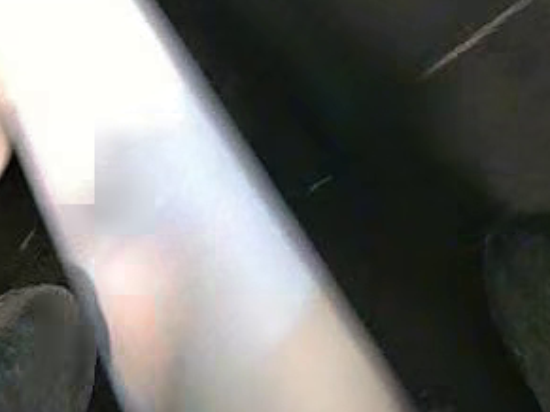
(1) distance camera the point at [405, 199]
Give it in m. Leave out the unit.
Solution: 0.116
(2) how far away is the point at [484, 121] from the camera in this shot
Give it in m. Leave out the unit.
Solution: 0.115
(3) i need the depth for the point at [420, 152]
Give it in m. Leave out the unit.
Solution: 0.117
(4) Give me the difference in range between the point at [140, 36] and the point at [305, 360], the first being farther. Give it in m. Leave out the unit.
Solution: 0.023
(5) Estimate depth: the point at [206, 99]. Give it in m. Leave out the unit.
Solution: 0.126
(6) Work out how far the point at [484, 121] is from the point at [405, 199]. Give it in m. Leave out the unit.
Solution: 0.016
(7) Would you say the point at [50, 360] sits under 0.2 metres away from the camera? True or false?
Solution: True.
